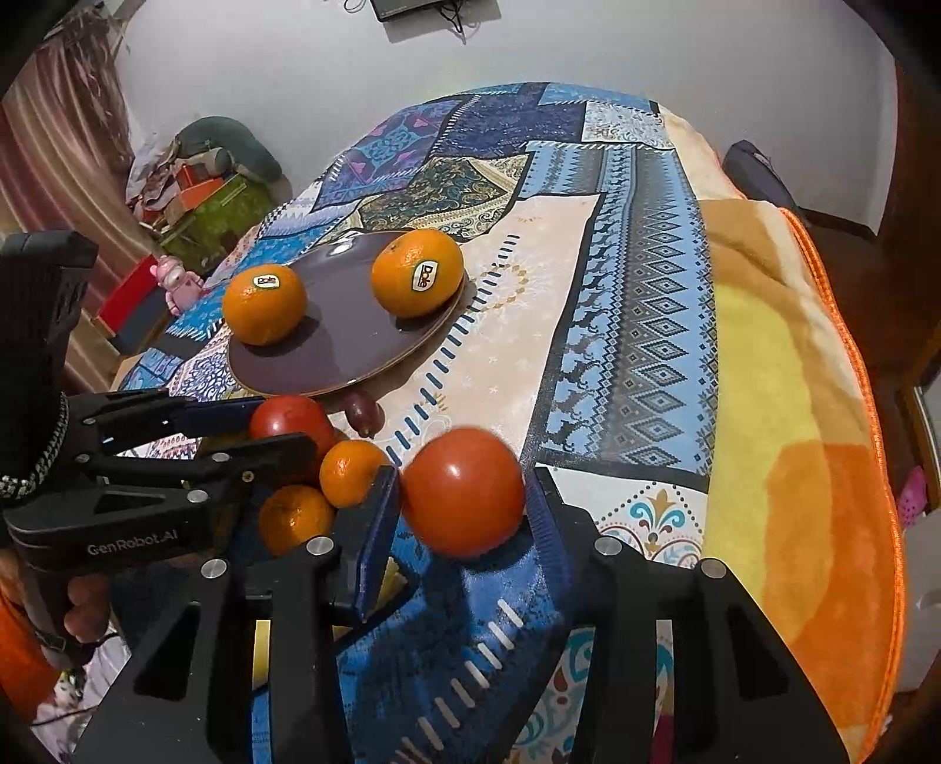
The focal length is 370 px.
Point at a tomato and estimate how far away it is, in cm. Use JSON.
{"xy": [462, 486], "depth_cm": 10.3}
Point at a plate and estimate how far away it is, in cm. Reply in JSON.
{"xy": [344, 341], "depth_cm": 24.5}
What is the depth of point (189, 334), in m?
0.322
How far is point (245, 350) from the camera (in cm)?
24.6
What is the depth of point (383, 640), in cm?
12.0
